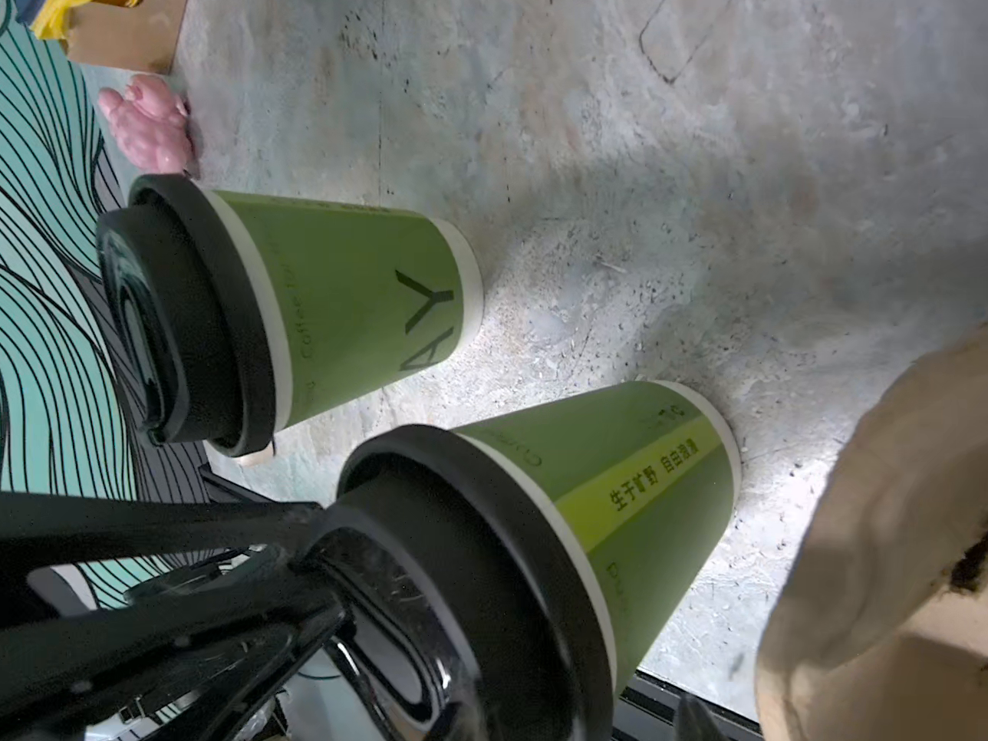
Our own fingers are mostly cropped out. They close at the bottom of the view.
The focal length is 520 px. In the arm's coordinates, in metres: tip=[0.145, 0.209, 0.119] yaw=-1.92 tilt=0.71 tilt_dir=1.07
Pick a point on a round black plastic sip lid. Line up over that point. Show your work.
Round black plastic sip lid: pixel (174, 274)
Spot straight below the gripper: (594, 700)
Gap right in the picture ≈ -0.142 m
Gap up in the picture ≈ 0.068 m
Picture right, in the arm's axes = (cos(yaw), sin(yaw)) = (cos(-1.92), sin(-1.92)) = (-0.342, -0.940)
Picture up, in the arm's axes = (-sin(yaw), cos(yaw)) = (0.940, -0.342)
Move = gap right × picture right + gap up × picture up = -0.142 × (-0.342, -0.940) + 0.068 × (0.940, -0.342) = (0.112, 0.110) m
Goal = tip + move = (0.145, 0.209) + (0.112, 0.110) = (0.257, 0.319) m
Length of the move = √(0.112² + 0.110²) = 0.157 m
Lined up before the move (within 0.02 m)? 0.157 ≥ 0.02, so no
